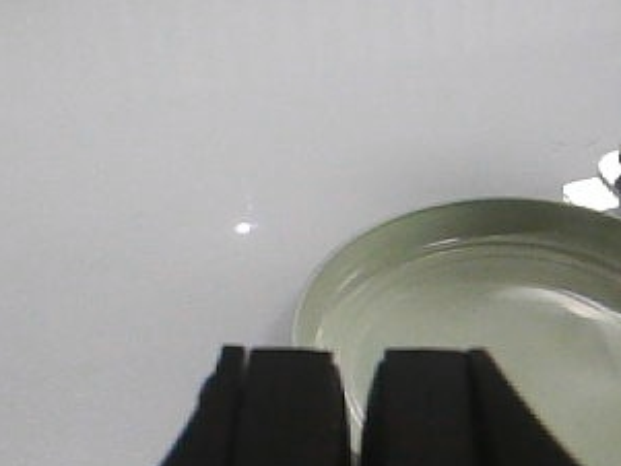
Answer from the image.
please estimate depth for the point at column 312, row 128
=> Roughly 643mm from the viewpoint.
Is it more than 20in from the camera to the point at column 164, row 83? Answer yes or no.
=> yes
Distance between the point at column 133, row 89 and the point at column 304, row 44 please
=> I'd say 132mm.
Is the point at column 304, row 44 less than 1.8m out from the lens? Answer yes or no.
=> yes
